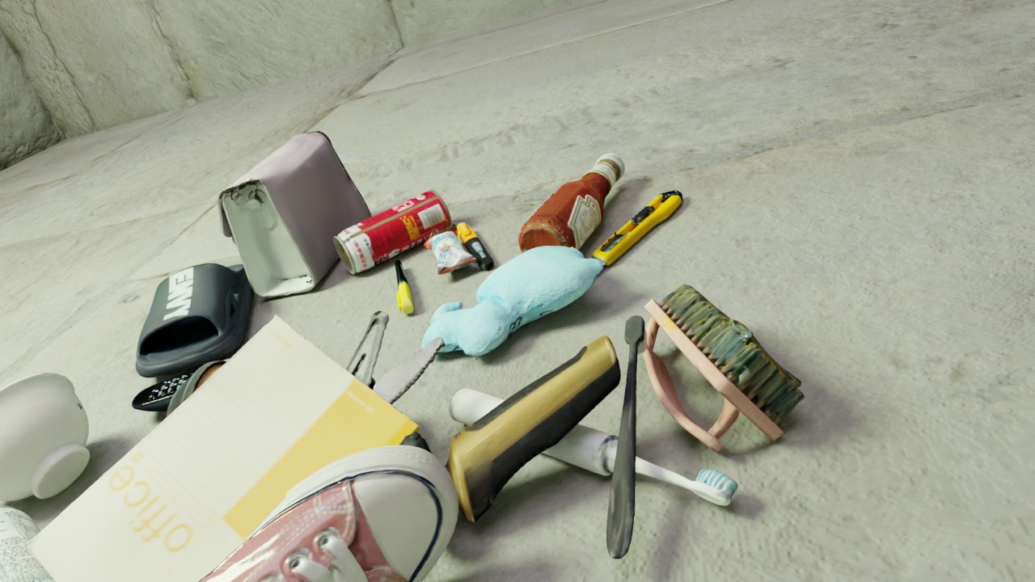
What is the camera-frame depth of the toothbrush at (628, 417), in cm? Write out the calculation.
Edges: (639, 316), (616, 559)
True size across the view ≈ 14.9 cm
Size in the image = √((639 − 616)² + (559 − 316)²) = 244 px
Focal length ≈ 740 px
Depth = focal length × true size / size in the image = 740 × 14.9 / 244 = 45.2 cm
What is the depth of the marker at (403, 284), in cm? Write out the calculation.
Edges: (397, 259), (408, 315)
True size across the view ≈ 6.0 cm
Size in the image = √((408 − 397)² + (315 − 259)²) = 57 px
Depth = focal length × true size / size in the image = 740 × 6.0 / 57 = 77.9 cm
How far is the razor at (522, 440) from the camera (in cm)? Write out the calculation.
Edges: (455, 489), (610, 341)
True size across the view ≈ 13.3 cm
Size in the image = √((610 − 455)² + (489 − 341)²) = 214 px
Depth = focal length × true size / size in the image = 740 × 13.3 / 214 = 46.0 cm
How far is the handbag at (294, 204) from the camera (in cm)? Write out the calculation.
Edges: (256, 164), (322, 280)
True size across the view ≈ 16.5 cm
Size in the image = √((322 − 256)² + (280 − 164)²) = 133 px
Depth = focal length × true size / size in the image = 740 × 16.5 / 133 = 91.8 cm
